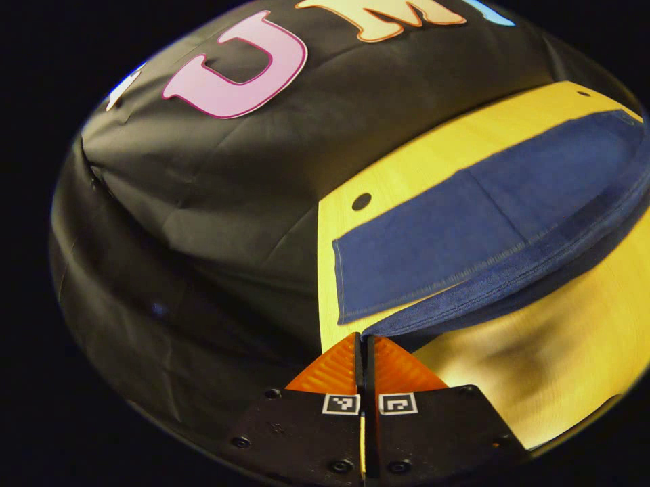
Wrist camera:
nearer the camera? the surface at x=295, y=134 or the surface at x=347, y=394
Answer:
the surface at x=347, y=394
Which of these two is further from the camera: the tabletop located at x=361, y=201, the surface at x=219, y=200?
Answer:
the surface at x=219, y=200
Say whether the surface at x=252, y=143 is located less than 1 metre from the camera that shot this.
Answer:
yep
Depth of the surface at x=296, y=393 from the viewer? Use m.
Answer:
about 0.066 metres
The surface at x=342, y=364 is how far from the camera? Use m.
Answer:
about 0.095 metres
What's the distance from my viewpoint to the surface at x=259, y=323? Use m.
Answer:
about 0.618 metres
